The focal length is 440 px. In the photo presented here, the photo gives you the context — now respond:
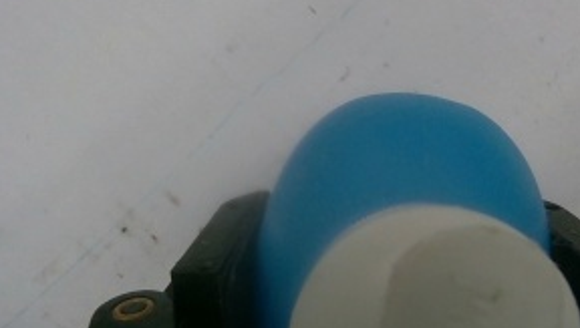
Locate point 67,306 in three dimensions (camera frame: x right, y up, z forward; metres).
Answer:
(-0.122, -0.079, 0.251)

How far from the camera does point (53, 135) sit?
254 millimetres

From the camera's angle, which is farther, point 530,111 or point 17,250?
point 17,250

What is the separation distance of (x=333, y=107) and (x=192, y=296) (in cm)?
17.5

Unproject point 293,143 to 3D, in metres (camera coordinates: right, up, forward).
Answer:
(0.002, 0.010, 0.236)

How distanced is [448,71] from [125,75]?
17.2cm

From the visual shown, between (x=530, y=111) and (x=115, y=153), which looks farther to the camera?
(x=115, y=153)

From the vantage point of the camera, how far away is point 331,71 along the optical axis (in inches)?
9.24

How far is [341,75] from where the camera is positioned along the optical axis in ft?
0.767

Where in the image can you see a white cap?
(440, 324)

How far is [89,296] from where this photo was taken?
0.249 meters

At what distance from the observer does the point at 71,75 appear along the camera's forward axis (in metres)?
0.253

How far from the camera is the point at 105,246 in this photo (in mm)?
248

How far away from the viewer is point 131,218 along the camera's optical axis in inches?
9.72

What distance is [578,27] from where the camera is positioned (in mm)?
218

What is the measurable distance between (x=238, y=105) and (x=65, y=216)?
4.44 inches

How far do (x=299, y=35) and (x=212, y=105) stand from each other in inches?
2.33
